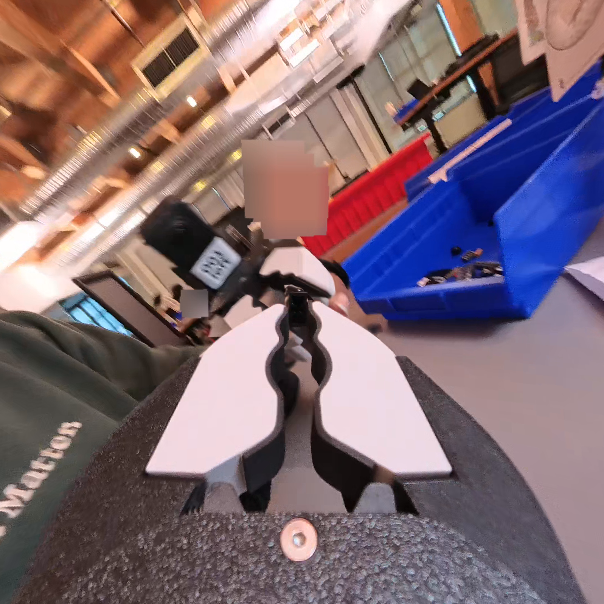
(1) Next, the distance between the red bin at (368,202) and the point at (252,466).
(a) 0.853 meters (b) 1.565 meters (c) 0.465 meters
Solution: (a)
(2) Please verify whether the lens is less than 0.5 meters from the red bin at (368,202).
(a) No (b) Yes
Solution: (a)
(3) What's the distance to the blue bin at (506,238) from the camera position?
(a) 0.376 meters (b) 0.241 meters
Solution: (b)
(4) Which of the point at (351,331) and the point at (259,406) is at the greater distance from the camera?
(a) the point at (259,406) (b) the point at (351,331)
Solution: (b)
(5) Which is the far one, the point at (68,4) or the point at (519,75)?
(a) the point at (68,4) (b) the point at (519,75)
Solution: (b)
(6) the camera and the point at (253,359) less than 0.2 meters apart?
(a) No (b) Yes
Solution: (b)
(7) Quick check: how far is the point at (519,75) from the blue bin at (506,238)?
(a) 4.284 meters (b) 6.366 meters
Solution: (a)
